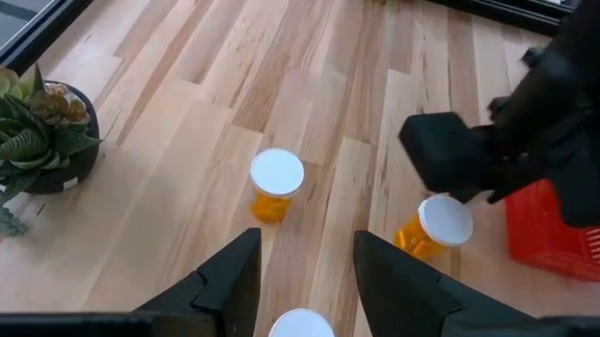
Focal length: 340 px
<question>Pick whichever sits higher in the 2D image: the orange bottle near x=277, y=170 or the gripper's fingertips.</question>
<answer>The orange bottle near x=277, y=170 is higher in the 2D image.</answer>
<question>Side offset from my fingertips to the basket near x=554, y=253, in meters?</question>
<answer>Maybe 0.242m to the right.</answer>
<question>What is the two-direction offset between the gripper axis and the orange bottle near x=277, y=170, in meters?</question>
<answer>It's 0.014m to the left and 0.025m down.</answer>
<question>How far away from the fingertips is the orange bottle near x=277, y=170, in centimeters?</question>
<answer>About 17.4cm from the orange bottle near x=277, y=170.</answer>
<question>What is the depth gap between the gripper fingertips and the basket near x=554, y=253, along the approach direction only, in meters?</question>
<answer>Close to 0.173m.</answer>
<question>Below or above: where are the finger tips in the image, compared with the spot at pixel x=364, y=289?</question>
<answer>The finger tips appear above the spot at pixel x=364, y=289 in the image.</answer>
